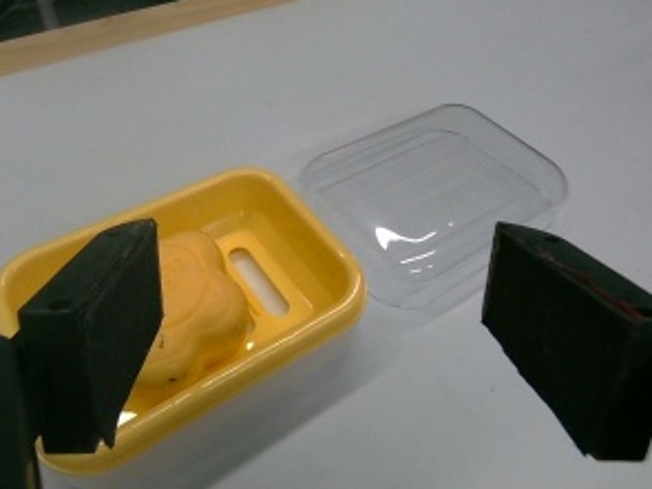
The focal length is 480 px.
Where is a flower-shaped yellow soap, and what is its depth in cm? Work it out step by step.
Position in the image: (206, 317)
Endpoints: (186, 386), (211, 240)
Span in the image = sqrt((211 - 186)**2 + (386 - 240)**2) = 148 px
Actual span ~ 5.5 cm
Distance from the camera = focal length * actual span / span in the image = 480 * 5.5 / 148 = 17.8 cm
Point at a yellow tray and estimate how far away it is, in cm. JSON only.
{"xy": [242, 206], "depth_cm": 23.2}
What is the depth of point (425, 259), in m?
0.240
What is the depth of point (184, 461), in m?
0.175
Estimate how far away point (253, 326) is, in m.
0.203
